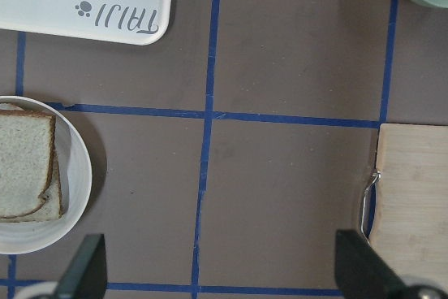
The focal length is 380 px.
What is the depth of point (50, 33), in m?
0.470
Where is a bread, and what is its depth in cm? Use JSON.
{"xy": [5, 145], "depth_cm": 44.7}
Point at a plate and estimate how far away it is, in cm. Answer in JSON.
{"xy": [3, 238], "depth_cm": 48.6}
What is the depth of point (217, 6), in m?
0.486
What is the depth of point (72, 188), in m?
0.488
